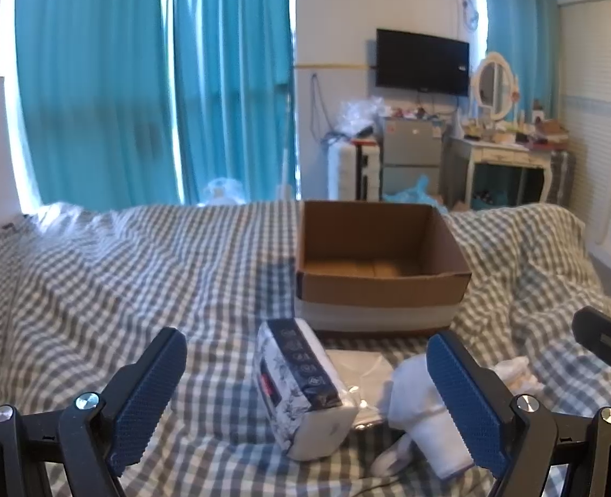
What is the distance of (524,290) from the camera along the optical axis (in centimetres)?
45.7

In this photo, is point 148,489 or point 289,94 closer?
point 148,489

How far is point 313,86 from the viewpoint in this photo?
84.01 inches

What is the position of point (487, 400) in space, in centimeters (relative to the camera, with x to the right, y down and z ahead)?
(5.0, 4.2, 7.5)

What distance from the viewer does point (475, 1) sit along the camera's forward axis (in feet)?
5.834

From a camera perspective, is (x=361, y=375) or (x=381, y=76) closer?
(x=361, y=375)

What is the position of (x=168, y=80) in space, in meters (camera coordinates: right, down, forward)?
(-0.982, -1.197, 2.028)

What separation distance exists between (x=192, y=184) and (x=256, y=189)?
1.621 ft

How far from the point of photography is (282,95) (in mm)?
2236

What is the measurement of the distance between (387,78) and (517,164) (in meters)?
1.081

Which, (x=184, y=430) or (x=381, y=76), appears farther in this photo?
(x=381, y=76)

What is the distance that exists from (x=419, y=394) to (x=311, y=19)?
239.0 cm

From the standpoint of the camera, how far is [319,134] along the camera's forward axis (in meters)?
2.270

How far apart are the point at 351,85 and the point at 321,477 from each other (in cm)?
231.6

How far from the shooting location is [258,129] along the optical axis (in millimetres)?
2320

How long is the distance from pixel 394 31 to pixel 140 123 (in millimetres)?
1760

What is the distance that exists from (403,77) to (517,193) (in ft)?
4.332

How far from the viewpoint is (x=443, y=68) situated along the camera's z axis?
1985mm

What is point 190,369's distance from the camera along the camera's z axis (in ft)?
1.183

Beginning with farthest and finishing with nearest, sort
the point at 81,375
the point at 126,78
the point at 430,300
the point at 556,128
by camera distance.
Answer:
1. the point at 556,128
2. the point at 126,78
3. the point at 430,300
4. the point at 81,375

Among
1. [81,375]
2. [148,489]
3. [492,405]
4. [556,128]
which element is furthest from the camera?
[556,128]

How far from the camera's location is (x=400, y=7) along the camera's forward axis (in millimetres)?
1840

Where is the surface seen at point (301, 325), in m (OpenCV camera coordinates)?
(-0.003, 0.074, 0.316)
